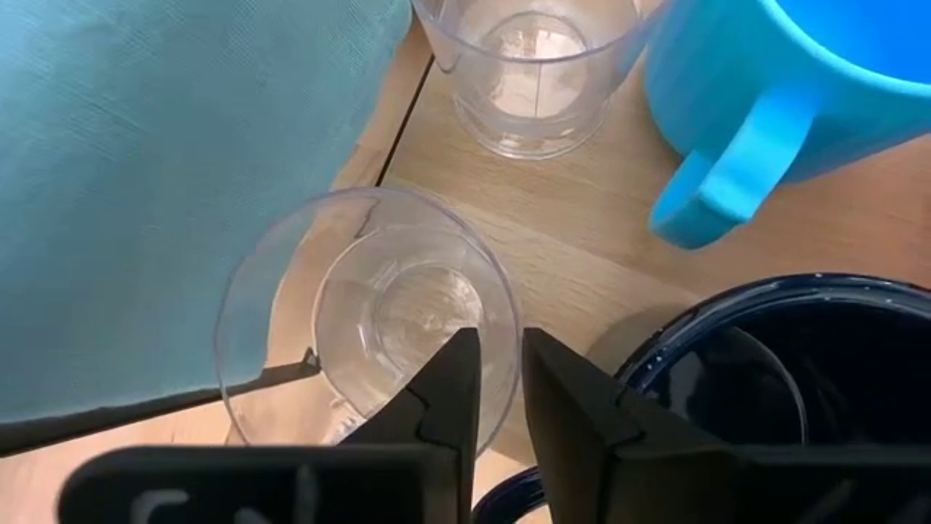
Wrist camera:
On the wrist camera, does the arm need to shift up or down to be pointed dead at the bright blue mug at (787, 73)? up
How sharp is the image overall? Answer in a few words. Slightly soft and blurry.
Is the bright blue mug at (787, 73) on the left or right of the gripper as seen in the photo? right
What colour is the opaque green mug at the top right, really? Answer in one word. Blue
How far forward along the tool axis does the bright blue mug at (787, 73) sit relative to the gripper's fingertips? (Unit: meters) 0.014
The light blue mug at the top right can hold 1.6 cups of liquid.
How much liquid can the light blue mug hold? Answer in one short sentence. The light blue mug can hold 1.6 cups of liquid.
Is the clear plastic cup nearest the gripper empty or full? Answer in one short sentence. The clear plastic cup is empty.
